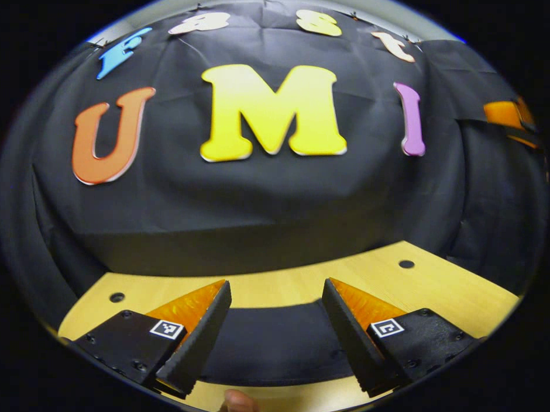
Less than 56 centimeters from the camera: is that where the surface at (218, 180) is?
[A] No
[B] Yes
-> [B]
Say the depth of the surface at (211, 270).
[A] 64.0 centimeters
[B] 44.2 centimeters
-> [B]
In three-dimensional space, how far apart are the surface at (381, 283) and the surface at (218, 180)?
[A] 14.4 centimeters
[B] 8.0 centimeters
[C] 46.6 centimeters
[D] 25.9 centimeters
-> [C]
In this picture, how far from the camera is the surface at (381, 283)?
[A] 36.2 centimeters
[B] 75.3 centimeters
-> [A]
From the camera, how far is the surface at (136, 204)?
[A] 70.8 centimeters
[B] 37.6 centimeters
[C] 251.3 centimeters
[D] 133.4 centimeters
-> [B]
